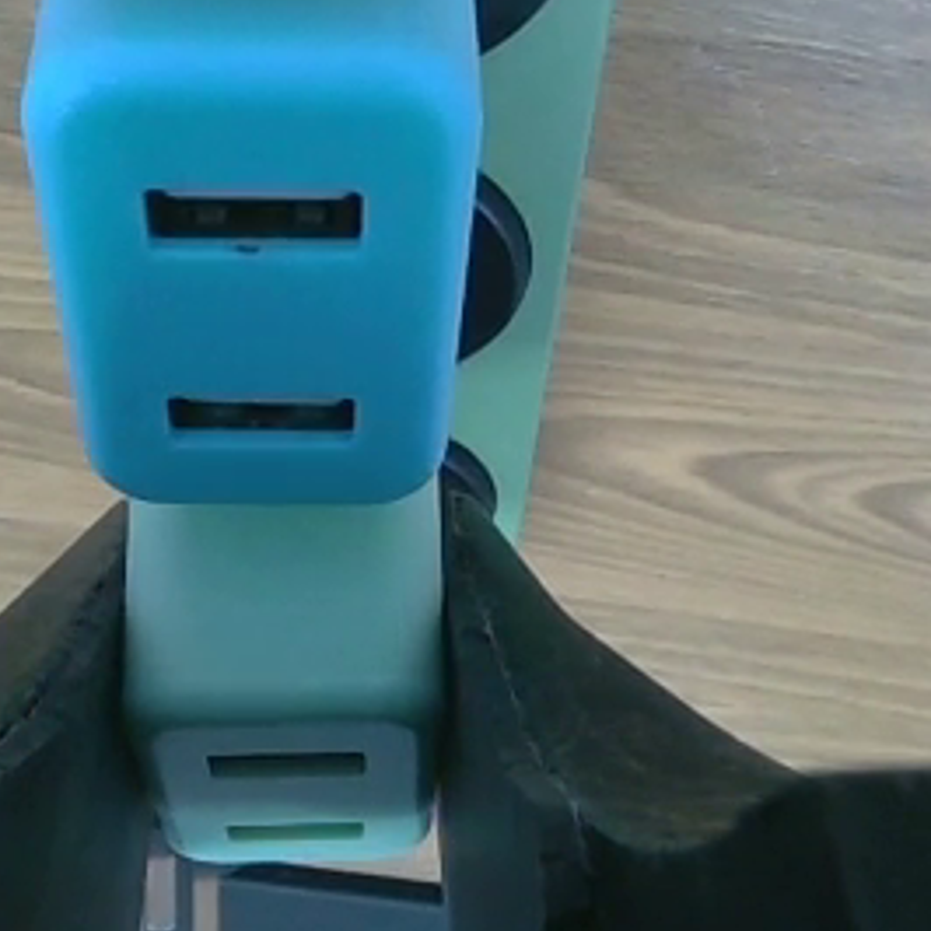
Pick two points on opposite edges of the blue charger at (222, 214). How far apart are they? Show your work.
Physical size ~ 2.5 cm
Endpoints: (44, 230), (470, 193)
Size in the image = sqrt((470 - 44)**2 + (230 - 193)**2) = 428 px
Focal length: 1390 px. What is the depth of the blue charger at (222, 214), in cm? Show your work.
Depth = focal length * physical size / size in the image = 1390 * 2.5 / 428 = 8.1 cm
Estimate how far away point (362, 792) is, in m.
0.119
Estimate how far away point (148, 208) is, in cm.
8.0
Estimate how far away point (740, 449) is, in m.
0.223
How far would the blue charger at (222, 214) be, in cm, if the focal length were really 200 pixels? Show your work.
Depth = focal length * physical size / size in the image = 200 * 2.5 / 428 = 1.2 cm
